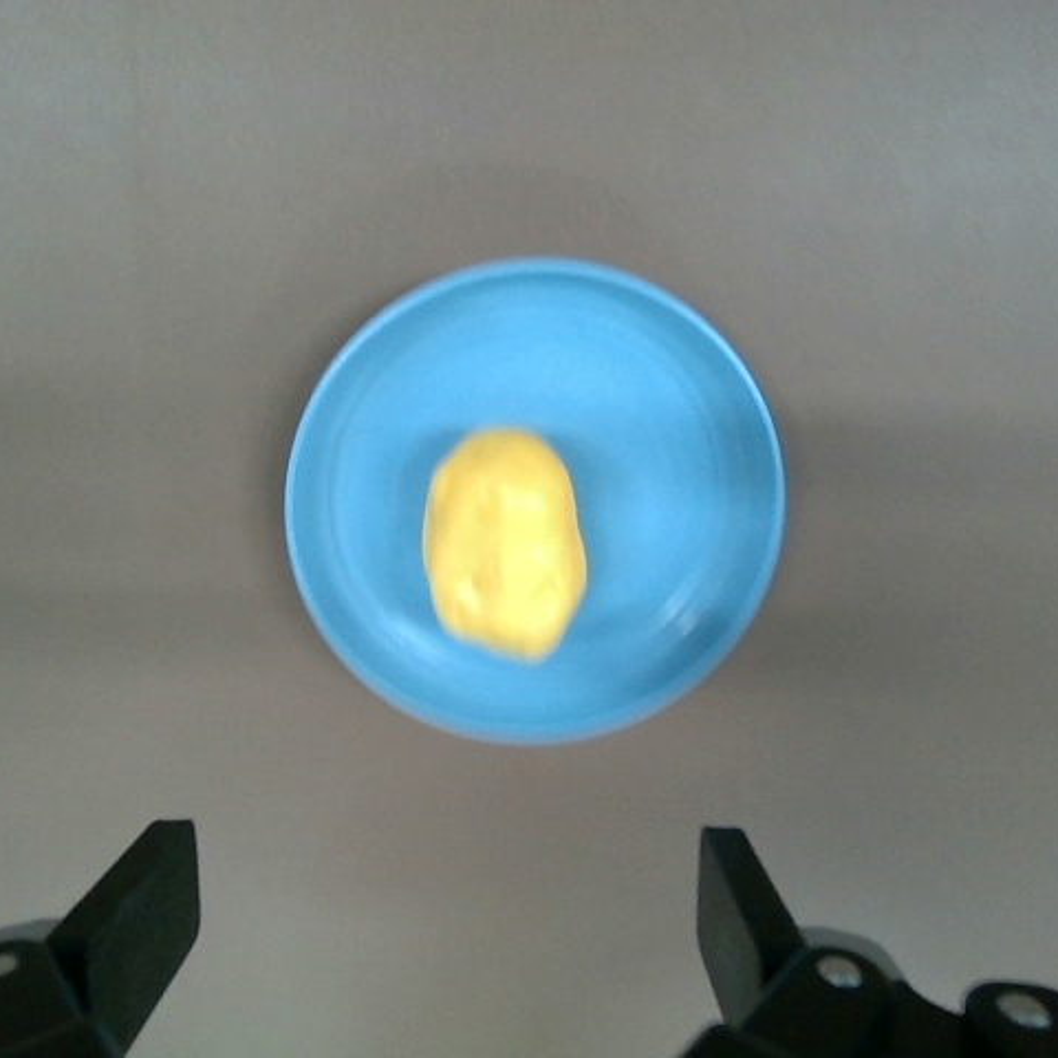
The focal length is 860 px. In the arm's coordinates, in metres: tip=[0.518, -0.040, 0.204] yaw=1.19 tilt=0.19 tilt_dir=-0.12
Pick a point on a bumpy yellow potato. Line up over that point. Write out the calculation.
Bumpy yellow potato: pixel (503, 549)
Spot straight below the gripper: (456, 569)
Error right in the image ≈ 0.017 m
Error up in the image ≈ 0.008 m
Image right, in the arm's axes = (cos(yaw), sin(yaw)) = (cos(1.19), sin(1.19)) = (0.372, 0.928)
Image up, in the arm's axes = (-sin(yaw), cos(yaw)) = (-0.928, 0.372)
Move = error right * image right + error up * image up = 0.017 * (0.372, 0.928) + 0.008 * (-0.928, 0.372) = (-0.001, 0.019) m
Goal = tip + move = (0.518, -0.040) + (-0.001, 0.019) = (0.517, -0.021) m
Length of the move = sqrt((-0.001)^2 + 0.019^2) = 0.019 m
Already lined up (within 0.02 m)? 0.019 < 0.02, so yes
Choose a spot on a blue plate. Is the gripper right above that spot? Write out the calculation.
Blue plate: pixel (574, 351)
Spot straight below the gripper: (456, 569)
Error right in the image ≈ 0.048 m
Error up in the image ≈ 0.074 m
Image right, in the arm's axes = (cos(yaw), sin(yaw)) = (cos(1.19), sin(1.19)) = (0.372, 0.928)
Image up, in the arm's axes = (-sin(yaw), cos(yaw)) = (-0.928, 0.372)
Move = error right * image right + error up * image up = 0.048 * (0.372, 0.928) + 0.074 * (-0.928, 0.372) = (-0.051, 0.072) m
Goal = tip + move = (0.518, -0.040) + (-0.051, 0.072) = (0.467, 0.032) m
Length of the move = sqrt((-0.051)^2 + 0.072^2) = 0.088 m
Lined up (within 0.02 m)? 0.088 >= 0.02, so no
